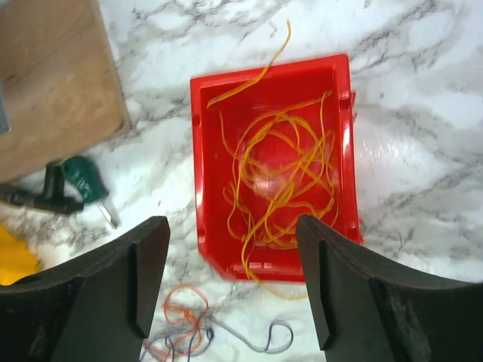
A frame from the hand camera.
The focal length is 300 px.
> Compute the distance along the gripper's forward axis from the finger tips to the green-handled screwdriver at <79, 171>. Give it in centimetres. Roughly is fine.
15 centimetres.
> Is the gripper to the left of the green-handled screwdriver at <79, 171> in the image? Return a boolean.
False
